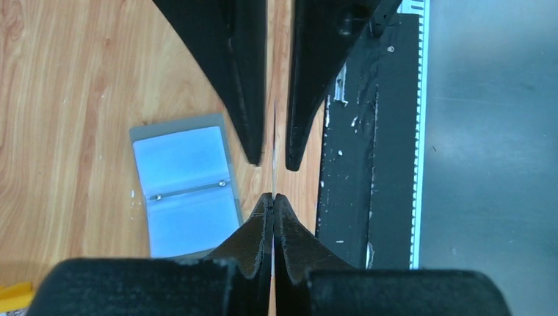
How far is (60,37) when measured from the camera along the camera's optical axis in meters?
0.356

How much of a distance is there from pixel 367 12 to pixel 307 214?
0.319m

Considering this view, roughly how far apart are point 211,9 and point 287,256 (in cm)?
6.4

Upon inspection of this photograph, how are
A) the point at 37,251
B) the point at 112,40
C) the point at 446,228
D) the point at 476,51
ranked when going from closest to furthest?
the point at 37,251 → the point at 112,40 → the point at 446,228 → the point at 476,51

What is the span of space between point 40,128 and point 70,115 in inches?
1.36

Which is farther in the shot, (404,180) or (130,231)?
(404,180)

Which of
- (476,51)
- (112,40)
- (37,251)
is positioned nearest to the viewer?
(37,251)

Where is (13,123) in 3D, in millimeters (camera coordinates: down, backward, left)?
(-38, -340, 289)

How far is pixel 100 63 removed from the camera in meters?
0.359

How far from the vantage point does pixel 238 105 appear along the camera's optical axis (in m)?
0.108

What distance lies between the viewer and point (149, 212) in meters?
0.341

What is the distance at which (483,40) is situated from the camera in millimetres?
431

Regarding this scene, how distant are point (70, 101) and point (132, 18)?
0.119 metres

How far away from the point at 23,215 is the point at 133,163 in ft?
0.409

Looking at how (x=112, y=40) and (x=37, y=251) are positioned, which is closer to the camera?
(x=37, y=251)

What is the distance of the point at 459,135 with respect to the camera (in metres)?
0.411

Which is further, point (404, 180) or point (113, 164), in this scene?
point (404, 180)

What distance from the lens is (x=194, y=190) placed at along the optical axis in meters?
0.354

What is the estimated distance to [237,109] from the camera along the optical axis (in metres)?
0.110

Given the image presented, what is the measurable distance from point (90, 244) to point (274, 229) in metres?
0.322

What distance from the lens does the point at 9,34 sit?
13.72 inches

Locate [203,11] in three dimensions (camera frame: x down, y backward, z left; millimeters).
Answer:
(-36, -79, 19)

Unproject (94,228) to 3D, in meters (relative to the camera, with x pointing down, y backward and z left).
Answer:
(0.077, -0.341, 0.202)
